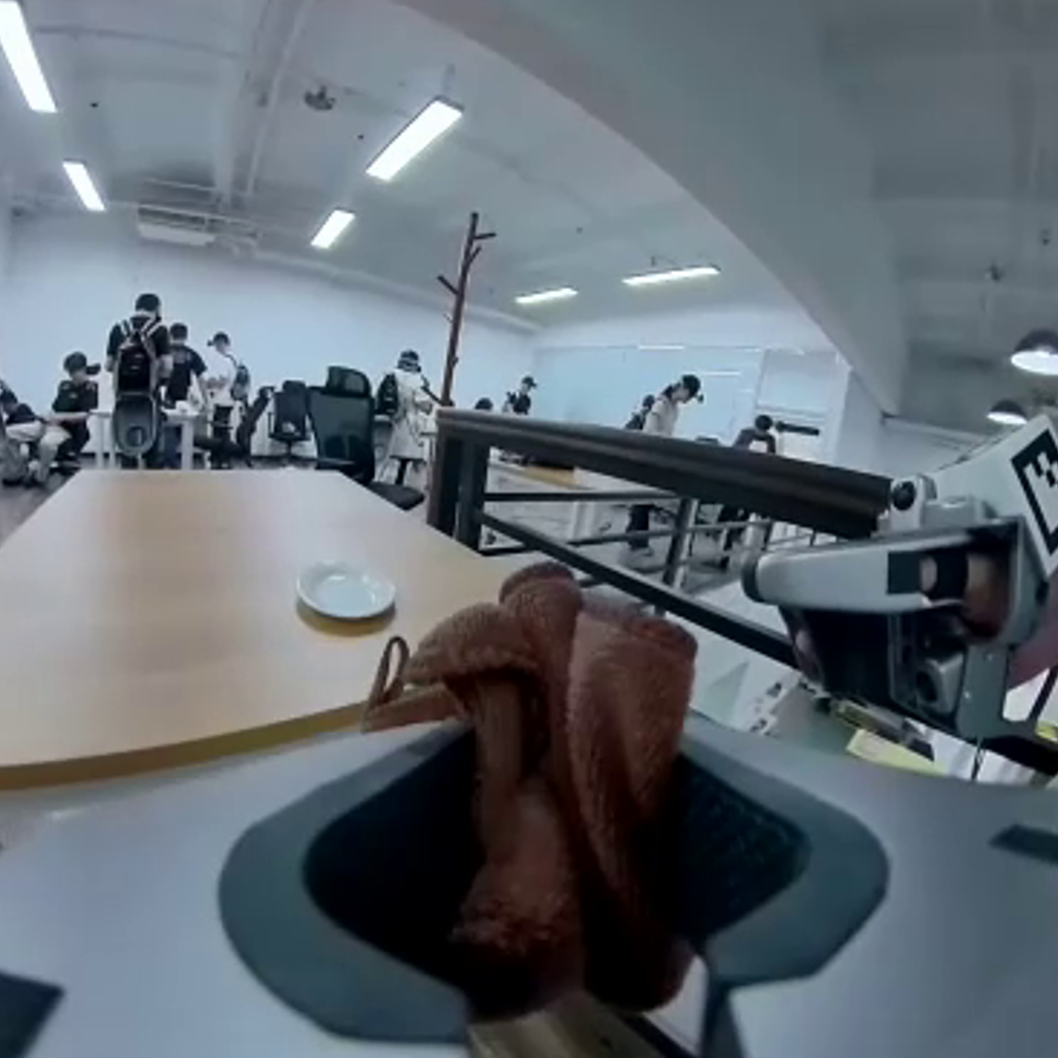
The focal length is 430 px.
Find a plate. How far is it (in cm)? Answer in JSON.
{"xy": [350, 595], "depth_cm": 52.0}
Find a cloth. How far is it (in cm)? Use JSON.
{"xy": [557, 759], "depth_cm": 9.2}
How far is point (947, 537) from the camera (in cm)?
16.2
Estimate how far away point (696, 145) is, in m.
1.282
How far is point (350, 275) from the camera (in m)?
5.067
